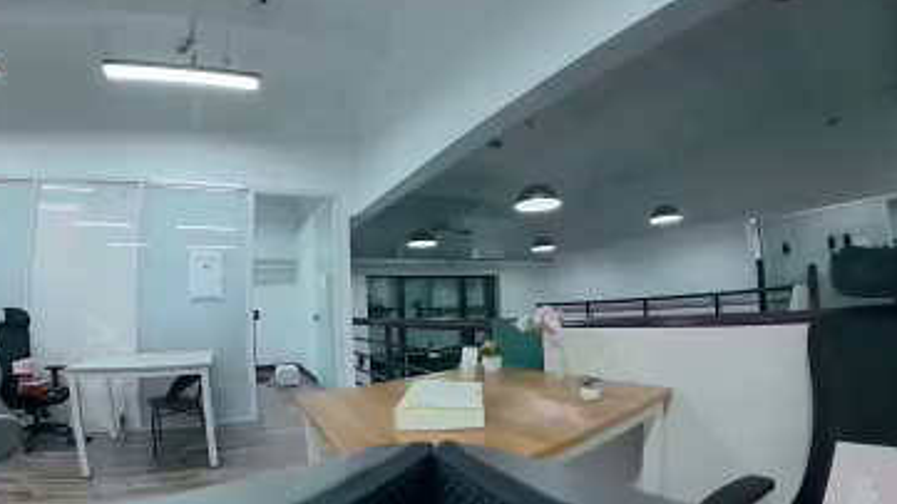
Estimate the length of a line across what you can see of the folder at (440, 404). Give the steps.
Real span ≈ 23.3 cm
Endpoints: (398, 404), (483, 404)
Apparent span = 483 − 398 = 85 px
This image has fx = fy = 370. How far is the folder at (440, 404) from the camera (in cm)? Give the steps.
Distance = focal length × real span ÷ apparent span = 370 × 23.3 ÷ 85 = 101.4 cm
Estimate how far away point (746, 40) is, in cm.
259.0
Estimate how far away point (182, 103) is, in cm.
323.8
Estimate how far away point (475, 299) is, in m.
6.07
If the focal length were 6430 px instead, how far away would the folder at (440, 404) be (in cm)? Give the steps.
Distance = focal length × real span ÷ apparent span = 6430 × 23.3 ÷ 85 = 1762.6 cm
